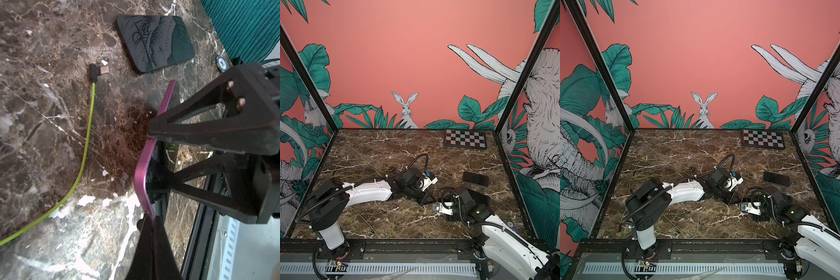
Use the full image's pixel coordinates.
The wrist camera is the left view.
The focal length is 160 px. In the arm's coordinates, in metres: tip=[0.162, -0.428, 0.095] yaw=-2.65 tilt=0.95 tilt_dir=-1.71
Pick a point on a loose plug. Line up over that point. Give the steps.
Loose plug: pixel (98, 70)
Where the gripper would land: (101, 206)
Gap right in the picture ≈ -0.018 m
Gap up in the picture ≈ 0.128 m
Picture right, in the arm's axes = (cos(yaw), sin(yaw)) = (cos(-2.65), sin(-2.65)) = (-0.882, -0.472)
Picture up, in the arm's axes = (-sin(yaw), cos(yaw)) = (0.472, -0.882)
Move = gap right × picture right + gap up × picture up = -0.018 × (-0.882, -0.472) + 0.128 × (0.472, -0.882) = (0.076, -0.104) m
Goal = tip + move = (0.162, -0.428) + (0.076, -0.104) = (0.238, -0.532) m
Length of the move = √(0.076² + (-0.104)²) = 0.129 m
Lined up before the move (within 0.02 m)? 0.129 ≥ 0.02, so no
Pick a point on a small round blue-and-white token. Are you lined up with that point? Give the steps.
Small round blue-and-white token: pixel (222, 63)
Where the gripper would land: (101, 206)
Gap right in the picture ≈ 0.267 m
Gap up in the picture ≈ 0.270 m
Picture right, in the arm's axes = (cos(yaw), sin(yaw)) = (cos(-2.65), sin(-2.65)) = (-0.882, -0.472)
Picture up, in the arm's axes = (-sin(yaw), cos(yaw)) = (0.472, -0.882)
Move = gap right × picture right + gap up × picture up = 0.267 × (-0.882, -0.472) + 0.270 × (0.472, -0.882) = (-0.108, -0.364) m
Goal = tip + move = (0.162, -0.428) + (-0.108, -0.364) = (0.054, -0.792) m
Length of the move = √((-0.108)² + (-0.364)²) = 0.380 m
Lined up (within 0.02 m)? 0.380 ≥ 0.02, so no
